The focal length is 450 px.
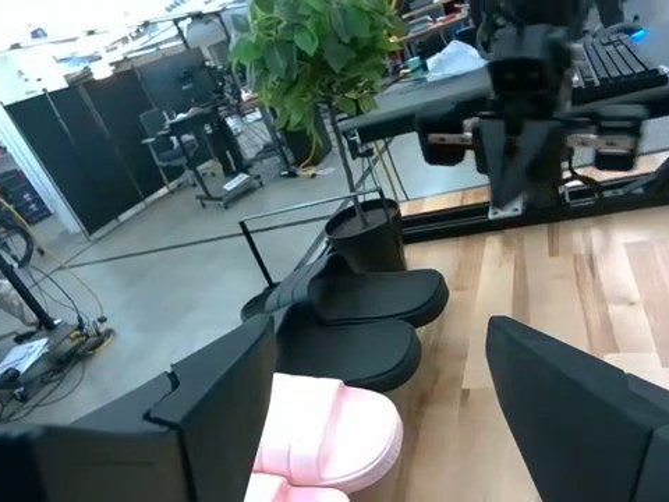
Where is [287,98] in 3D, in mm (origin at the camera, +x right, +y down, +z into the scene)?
(-56, -182, 539)

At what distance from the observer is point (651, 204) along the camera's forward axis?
0.624m

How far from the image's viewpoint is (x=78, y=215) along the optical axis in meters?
4.537

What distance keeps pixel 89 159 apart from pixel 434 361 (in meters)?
4.917

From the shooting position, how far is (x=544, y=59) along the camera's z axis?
13.70 inches

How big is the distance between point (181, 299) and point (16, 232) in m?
1.039

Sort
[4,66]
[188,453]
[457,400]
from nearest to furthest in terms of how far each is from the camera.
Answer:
[188,453] → [457,400] → [4,66]

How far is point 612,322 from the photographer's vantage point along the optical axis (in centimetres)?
46.9

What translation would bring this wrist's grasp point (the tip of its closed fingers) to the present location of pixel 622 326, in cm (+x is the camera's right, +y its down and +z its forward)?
(28.6, 5.8, 34.9)

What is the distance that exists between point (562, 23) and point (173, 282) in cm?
326.2

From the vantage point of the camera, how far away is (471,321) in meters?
0.554

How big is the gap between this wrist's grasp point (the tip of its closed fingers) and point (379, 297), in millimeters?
533

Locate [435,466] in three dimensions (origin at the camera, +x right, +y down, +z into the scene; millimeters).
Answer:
(91, 193, 400)

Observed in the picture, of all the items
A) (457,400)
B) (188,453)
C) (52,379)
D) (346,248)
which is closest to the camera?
(188,453)

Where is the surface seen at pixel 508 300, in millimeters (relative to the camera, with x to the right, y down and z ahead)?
(218, 62, 562)

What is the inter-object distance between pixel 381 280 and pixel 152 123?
185.98 inches

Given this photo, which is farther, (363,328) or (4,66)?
(4,66)

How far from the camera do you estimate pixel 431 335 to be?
1.837 feet

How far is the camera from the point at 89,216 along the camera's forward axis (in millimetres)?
4614

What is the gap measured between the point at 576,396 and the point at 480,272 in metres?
0.592

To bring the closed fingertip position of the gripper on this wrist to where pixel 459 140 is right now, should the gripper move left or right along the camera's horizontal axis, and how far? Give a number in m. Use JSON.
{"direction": "right", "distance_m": 0.106}

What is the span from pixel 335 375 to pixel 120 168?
194.16 inches

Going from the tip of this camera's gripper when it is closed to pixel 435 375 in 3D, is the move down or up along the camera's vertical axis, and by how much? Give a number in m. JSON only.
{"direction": "down", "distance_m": 0.118}

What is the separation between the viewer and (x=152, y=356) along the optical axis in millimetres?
2455

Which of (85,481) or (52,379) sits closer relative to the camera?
(85,481)

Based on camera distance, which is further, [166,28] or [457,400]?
[166,28]

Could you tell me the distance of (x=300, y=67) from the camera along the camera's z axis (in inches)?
20.24
